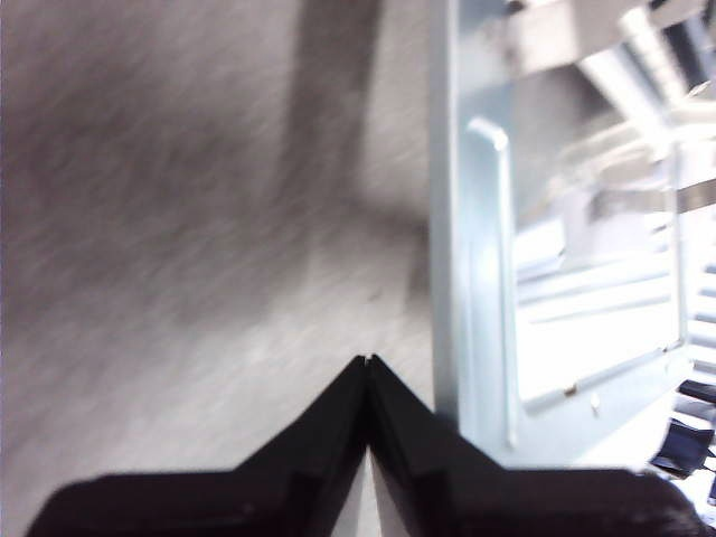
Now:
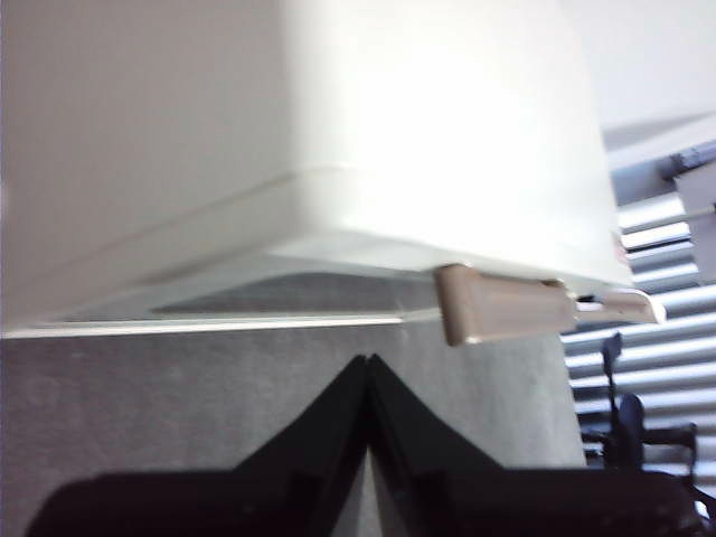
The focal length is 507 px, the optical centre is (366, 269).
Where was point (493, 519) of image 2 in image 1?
on the gripper
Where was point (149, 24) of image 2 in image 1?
out of view
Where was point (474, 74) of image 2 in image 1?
out of view
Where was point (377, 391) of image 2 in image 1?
on the gripper
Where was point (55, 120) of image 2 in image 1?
out of view
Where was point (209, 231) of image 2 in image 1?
out of view
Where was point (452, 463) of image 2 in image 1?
on the gripper
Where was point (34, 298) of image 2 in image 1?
out of view
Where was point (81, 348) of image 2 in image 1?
out of view
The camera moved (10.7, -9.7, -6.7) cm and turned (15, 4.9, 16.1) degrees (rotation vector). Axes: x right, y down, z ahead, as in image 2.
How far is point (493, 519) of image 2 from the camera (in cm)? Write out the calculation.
Same point in image 1: it moves with the camera, so can't triangulate
Estimated depth: about 5.2 cm
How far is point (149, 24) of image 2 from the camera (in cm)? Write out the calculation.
Same point in image 1: out of view, so can't triangulate
Estimated depth: about 13.3 cm
